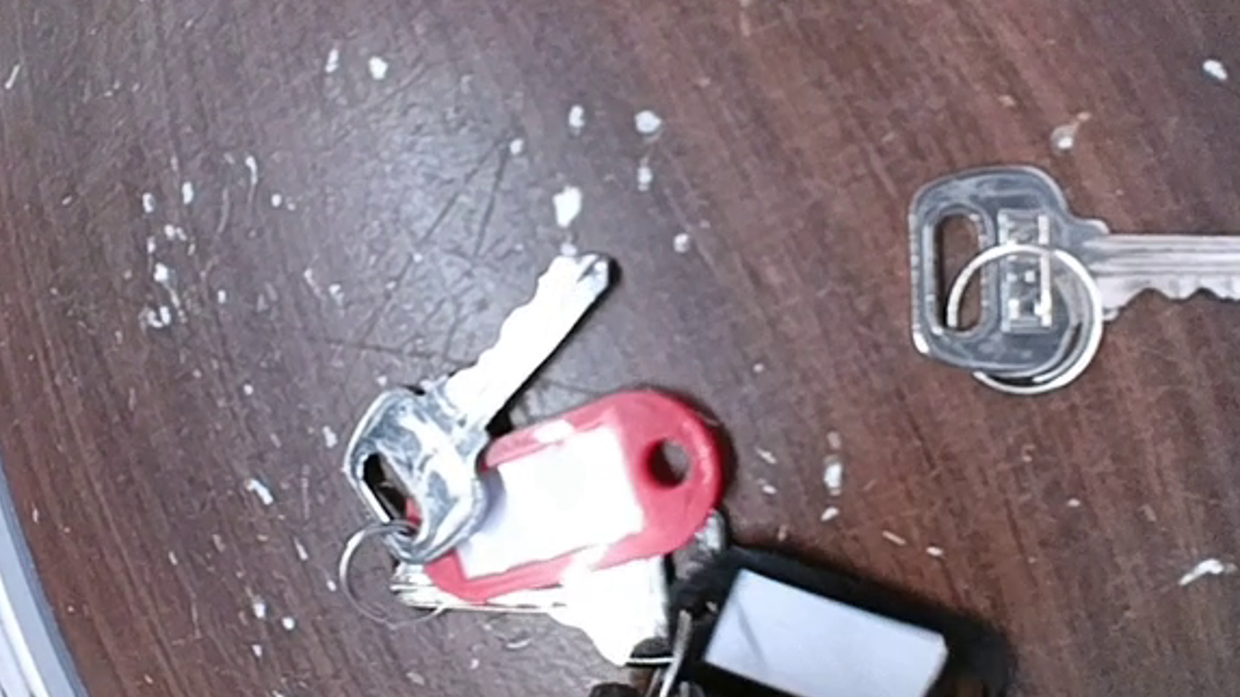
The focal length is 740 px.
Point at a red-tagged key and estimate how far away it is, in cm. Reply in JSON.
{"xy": [609, 485], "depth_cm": 9.5}
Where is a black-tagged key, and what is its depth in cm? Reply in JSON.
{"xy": [845, 654], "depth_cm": 8.7}
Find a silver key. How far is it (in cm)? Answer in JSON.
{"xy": [416, 444], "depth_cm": 10.3}
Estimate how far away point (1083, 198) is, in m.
0.079
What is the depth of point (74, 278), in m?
0.132
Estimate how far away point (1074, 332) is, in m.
0.078
